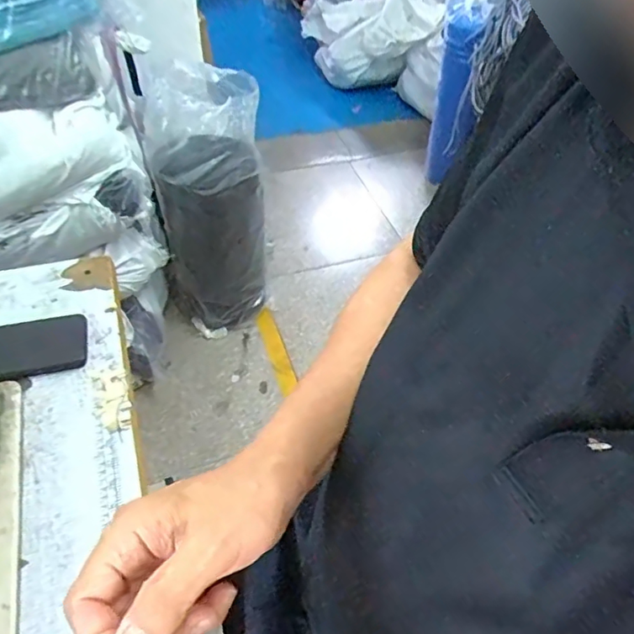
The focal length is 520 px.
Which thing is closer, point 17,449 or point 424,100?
point 17,449

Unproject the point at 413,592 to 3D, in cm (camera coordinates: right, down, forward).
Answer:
(5.1, 14.7, 27.7)

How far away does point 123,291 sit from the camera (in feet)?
4.55

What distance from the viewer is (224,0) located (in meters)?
2.08

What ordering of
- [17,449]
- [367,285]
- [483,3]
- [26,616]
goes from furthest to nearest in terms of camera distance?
[483,3] > [17,449] > [26,616] > [367,285]

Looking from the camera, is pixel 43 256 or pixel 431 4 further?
pixel 431 4

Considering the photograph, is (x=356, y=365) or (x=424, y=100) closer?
(x=356, y=365)

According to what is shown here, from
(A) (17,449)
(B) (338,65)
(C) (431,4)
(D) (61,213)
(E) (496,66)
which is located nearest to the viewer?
(A) (17,449)

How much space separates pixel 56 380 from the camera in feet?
2.09

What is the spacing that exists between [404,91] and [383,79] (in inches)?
5.07

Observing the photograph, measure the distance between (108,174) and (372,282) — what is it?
1.01m

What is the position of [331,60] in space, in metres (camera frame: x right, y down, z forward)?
(0.073, -1.271, 2.578)

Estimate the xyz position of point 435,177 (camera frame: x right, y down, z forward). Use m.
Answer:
(0.418, -0.489, 1.830)

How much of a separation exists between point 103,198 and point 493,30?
1.20 meters

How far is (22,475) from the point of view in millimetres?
550

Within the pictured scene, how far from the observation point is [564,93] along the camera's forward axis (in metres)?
0.22

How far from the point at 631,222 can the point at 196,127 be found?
1137 mm

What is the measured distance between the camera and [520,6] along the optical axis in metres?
1.44

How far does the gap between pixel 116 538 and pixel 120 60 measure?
4.128ft

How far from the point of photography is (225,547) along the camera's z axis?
0.826 feet

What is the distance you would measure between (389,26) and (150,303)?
1588 mm

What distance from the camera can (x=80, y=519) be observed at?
20.75 inches

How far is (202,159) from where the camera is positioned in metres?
1.25
